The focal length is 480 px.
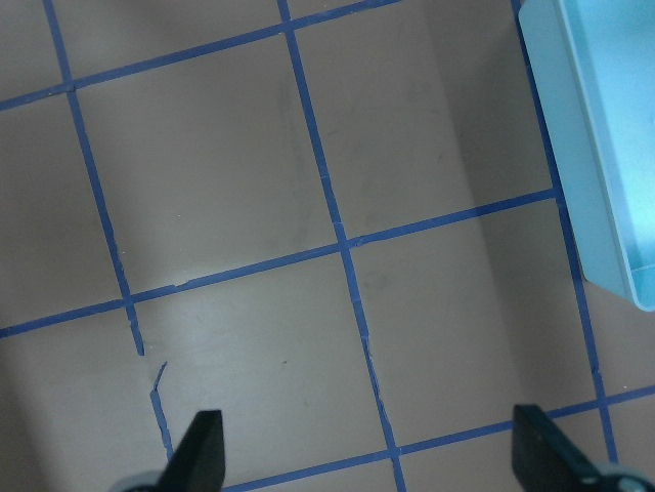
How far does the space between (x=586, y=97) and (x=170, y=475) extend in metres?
0.44

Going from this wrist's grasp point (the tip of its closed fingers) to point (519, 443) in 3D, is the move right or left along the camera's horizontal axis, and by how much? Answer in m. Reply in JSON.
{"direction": "right", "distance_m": 0.044}

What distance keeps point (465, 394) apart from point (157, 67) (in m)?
0.49

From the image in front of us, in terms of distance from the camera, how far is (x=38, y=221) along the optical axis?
0.53m

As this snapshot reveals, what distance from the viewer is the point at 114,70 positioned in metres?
0.51

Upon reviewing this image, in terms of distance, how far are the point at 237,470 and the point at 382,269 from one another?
11.17 inches

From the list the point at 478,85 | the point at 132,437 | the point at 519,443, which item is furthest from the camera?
the point at 132,437

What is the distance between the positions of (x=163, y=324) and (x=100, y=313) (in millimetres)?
71

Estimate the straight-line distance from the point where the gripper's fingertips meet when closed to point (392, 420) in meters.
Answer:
0.41

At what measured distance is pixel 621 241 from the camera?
0.42 metres

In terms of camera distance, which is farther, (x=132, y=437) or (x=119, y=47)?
(x=132, y=437)

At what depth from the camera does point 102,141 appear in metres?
0.52

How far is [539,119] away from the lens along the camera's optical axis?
509 millimetres

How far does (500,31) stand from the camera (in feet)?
1.65

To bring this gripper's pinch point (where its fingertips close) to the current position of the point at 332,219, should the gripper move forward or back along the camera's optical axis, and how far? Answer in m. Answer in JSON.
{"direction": "forward", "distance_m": 0.360}

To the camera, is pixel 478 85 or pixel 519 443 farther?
pixel 478 85

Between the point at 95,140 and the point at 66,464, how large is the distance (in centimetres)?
37.2

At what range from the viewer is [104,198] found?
52.3cm

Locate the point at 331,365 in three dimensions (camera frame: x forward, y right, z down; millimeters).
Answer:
(532, 2, 133)

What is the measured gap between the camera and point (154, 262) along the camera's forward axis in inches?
20.76

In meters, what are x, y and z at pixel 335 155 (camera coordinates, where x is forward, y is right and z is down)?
(0.515, 0.006, -0.098)

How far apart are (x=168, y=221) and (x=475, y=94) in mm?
359

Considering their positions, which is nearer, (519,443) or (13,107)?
(519,443)

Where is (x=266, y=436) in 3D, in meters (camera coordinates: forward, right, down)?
(0.540, -0.071, 0.215)

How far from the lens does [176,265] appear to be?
52.7 centimetres

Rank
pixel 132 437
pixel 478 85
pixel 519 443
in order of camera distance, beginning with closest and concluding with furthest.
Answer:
pixel 519 443 → pixel 478 85 → pixel 132 437

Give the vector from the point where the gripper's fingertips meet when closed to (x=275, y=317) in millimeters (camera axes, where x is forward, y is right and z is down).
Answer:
(369, -72, 21)
